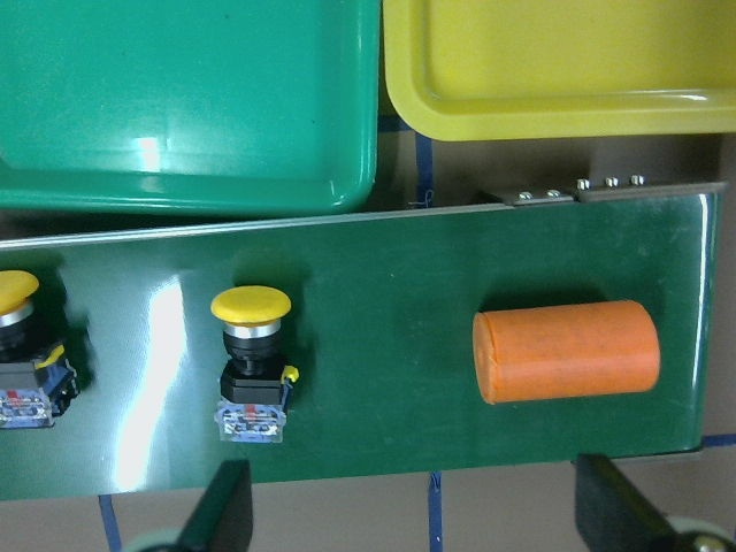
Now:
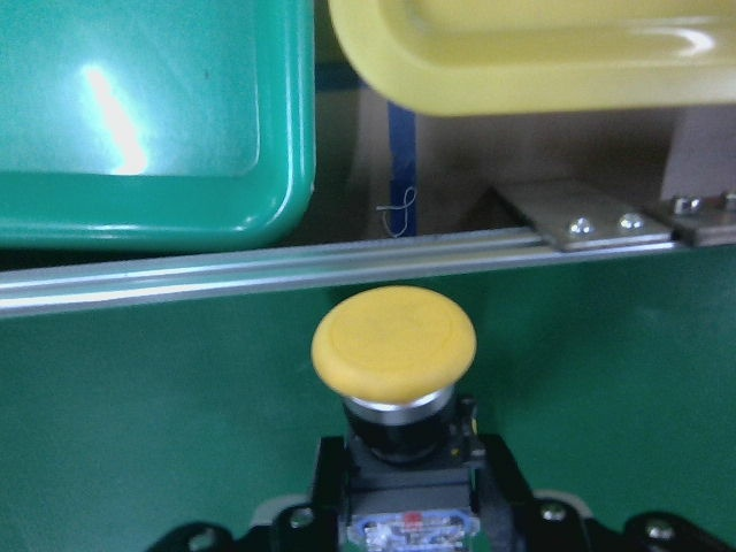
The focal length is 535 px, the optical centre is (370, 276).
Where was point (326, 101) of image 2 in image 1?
[379, 138]
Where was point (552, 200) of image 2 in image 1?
[514, 192]
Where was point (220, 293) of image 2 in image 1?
[328, 224]
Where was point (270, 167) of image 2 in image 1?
[348, 171]
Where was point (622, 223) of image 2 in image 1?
[548, 194]
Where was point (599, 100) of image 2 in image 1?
[536, 133]
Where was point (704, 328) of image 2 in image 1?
[598, 252]
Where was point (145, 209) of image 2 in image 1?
[274, 196]
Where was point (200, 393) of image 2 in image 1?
[310, 288]
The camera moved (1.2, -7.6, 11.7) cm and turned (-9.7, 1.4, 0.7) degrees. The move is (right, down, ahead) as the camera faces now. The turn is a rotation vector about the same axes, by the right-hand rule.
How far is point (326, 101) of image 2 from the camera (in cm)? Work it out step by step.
Same point in image 1: (379, 138)
Lens distortion: small
With the camera's turn undone = (379, 138) rotated by (9.7, -1.4, -0.7) degrees = (364, 36)
Shift in y = 36 - 101 = -65 px
Pixels from centre = 36 - 276 = -240 px
Depth = (focal length * move down - pixels from centre * move ahead) / shift = (535 * (-7.6) - (-240) * 11.7) / (-65) = (-4066 - (-2808)) / (-65) = -1258 / (-65) = 19.4 cm
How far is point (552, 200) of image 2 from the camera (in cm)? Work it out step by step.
Same point in image 1: (514, 192)
Lens distortion: small
With the camera's turn undone = (514, 192) rotated by (9.7, -1.4, -0.7) degrees = (504, 95)
Shift in y = 95 - 200 = -105 px
Pixels from centre = 95 - 276 = -181 px
Depth = (focal length * move down - pixels from centre * move ahead) / shift = (535 * (-7.6) - (-181) * 11.7) / (-105) = (-4066 - (-2117.7)) / (-105) = -1948.3 / (-105) = 18.6 cm
